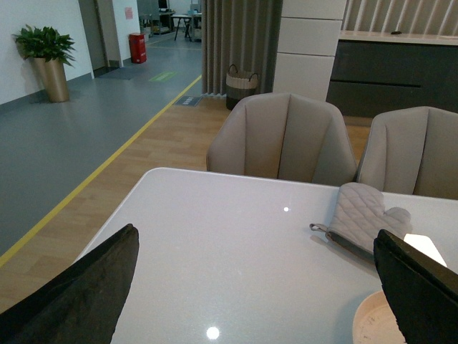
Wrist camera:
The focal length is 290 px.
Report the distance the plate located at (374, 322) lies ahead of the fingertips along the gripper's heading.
That'd be 183 mm.

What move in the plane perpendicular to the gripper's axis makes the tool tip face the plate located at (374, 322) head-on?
Move the gripper 213 mm right and 336 mm down.

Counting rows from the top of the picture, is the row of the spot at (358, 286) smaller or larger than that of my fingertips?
The row number is larger for the spot at (358, 286).

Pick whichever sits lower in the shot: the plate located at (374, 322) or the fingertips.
The plate located at (374, 322) is lower in the shot.

